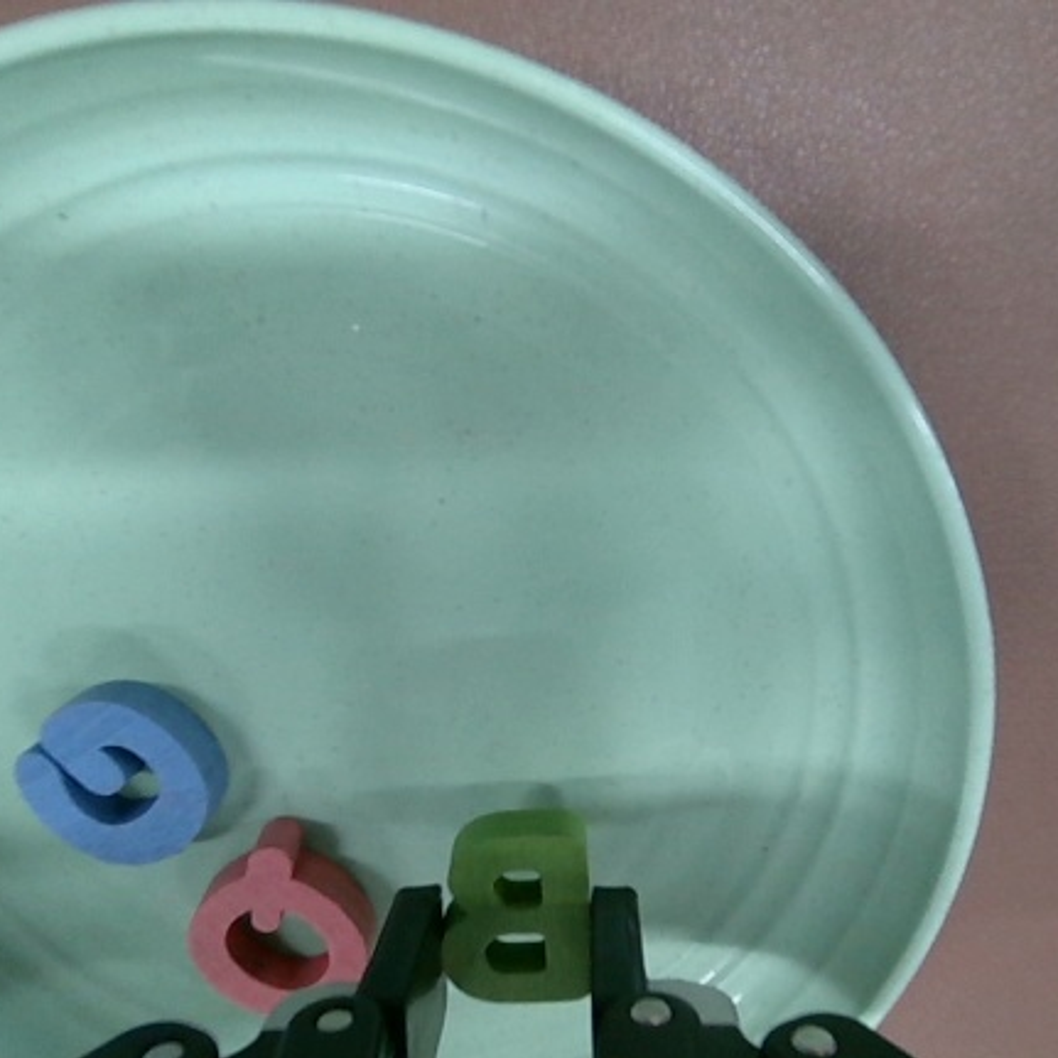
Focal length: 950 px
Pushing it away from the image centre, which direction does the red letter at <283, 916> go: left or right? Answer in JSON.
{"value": "left"}
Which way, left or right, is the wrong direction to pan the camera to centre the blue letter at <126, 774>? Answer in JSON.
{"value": "right"}
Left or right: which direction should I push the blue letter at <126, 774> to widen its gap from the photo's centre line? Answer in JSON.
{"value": "left"}
